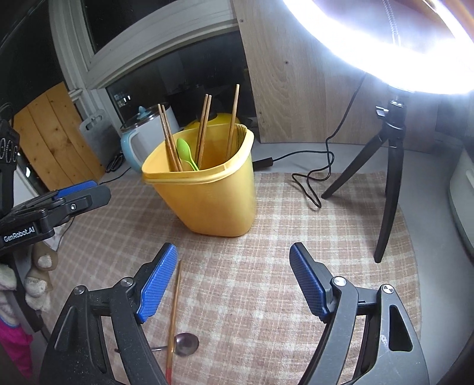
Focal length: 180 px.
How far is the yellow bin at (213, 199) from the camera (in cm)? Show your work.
Real size ≈ 13.7 cm
Edge pixels: (145, 182), (253, 179)
Apparent size = √((253 - 145)² + (182 - 179)²) = 108 px
Depth = focal length × real size / apparent size = 180 × 13.7 / 108 = 22.8 cm
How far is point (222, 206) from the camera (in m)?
0.221
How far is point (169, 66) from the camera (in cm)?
44.8
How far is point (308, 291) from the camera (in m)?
0.076
